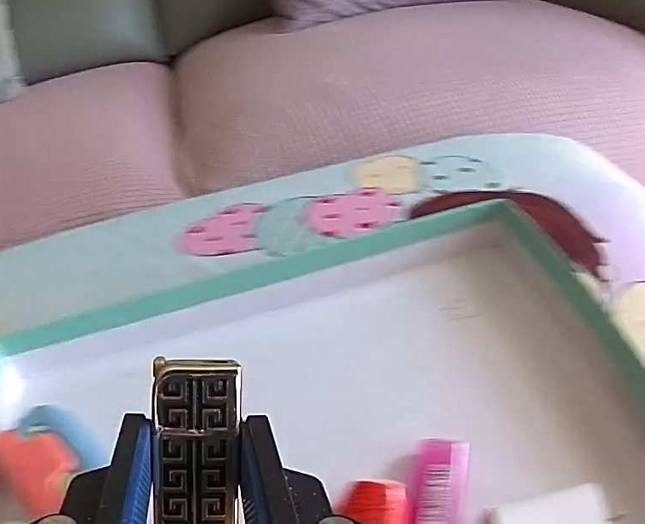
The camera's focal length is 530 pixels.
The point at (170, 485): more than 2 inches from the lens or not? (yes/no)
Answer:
yes
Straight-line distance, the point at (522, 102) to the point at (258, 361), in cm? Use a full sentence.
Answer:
The actual distance between the point at (522, 102) and the point at (258, 361) is close to 39.9 centimeters.
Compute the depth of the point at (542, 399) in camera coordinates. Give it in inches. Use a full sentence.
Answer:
In this image, the depth of the point at (542, 399) is roughly 8.5 inches.
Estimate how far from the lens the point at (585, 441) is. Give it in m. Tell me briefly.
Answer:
The point at (585, 441) sits 0.197 meters from the camera.
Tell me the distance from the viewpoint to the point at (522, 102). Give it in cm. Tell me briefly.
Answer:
The point at (522, 102) is at a depth of 49.0 centimeters.
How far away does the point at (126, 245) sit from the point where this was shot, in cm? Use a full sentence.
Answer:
From the viewpoint of this photo, the point at (126, 245) is 34.0 centimeters away.
